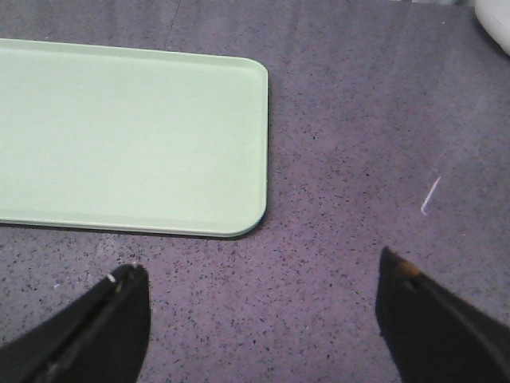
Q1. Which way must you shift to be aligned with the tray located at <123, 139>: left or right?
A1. Left.

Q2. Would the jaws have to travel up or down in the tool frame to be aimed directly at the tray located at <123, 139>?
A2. Down.

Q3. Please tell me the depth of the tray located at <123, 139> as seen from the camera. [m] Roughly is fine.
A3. 0.39 m.

